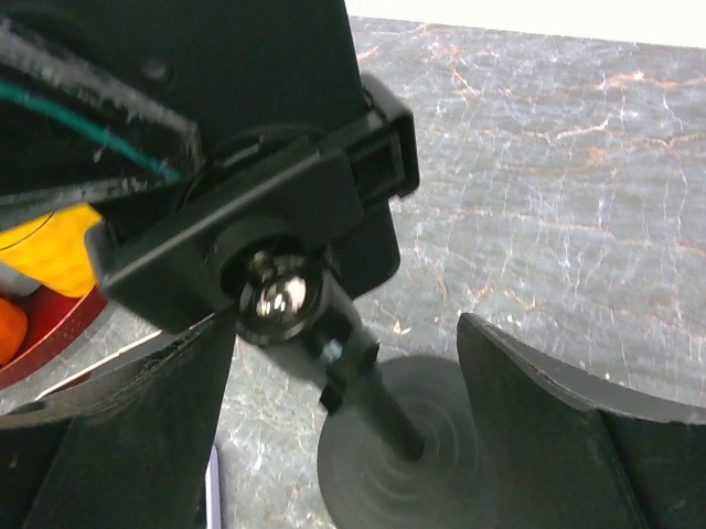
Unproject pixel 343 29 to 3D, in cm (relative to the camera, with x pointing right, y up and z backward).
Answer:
(-0.2, 5.3, -9.6)

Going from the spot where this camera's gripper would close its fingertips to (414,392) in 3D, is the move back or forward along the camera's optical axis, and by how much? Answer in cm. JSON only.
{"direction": "forward", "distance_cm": 9.9}

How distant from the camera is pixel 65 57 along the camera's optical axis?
75 millimetres

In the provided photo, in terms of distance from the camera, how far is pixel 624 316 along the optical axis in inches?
9.72

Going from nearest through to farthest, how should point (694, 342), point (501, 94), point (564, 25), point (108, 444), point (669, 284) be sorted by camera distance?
1. point (108, 444)
2. point (694, 342)
3. point (669, 284)
4. point (501, 94)
5. point (564, 25)

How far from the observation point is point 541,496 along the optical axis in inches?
3.33

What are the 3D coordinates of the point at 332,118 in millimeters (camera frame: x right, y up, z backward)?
(-5, 37, -109)

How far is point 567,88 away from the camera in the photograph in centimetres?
36.5

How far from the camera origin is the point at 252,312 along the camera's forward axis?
10.5 cm

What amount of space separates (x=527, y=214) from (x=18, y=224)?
0.970 ft

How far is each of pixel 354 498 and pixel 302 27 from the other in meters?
0.232

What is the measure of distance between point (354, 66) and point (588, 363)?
0.707ft

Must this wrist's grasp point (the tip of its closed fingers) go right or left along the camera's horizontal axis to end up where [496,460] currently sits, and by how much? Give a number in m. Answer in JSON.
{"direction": "right", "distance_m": 0.039}

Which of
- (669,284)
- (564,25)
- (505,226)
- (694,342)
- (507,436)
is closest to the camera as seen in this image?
(507,436)

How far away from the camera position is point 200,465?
11.3 centimetres

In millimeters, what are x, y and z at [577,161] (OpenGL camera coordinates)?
(169, 78, -319)

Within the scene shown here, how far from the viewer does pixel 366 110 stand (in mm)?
112

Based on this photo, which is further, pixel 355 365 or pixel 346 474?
pixel 346 474

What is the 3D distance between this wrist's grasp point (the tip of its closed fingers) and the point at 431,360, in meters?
0.125

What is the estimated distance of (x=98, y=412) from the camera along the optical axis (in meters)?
0.072

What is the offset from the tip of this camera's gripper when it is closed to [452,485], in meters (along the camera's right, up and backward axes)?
(0.055, -0.093, -0.073)

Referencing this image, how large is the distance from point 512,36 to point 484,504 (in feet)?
1.388

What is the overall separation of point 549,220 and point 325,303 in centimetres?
24.7

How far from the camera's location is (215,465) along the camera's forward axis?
27.2cm

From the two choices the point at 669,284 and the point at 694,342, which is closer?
the point at 694,342

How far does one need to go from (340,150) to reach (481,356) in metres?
0.068
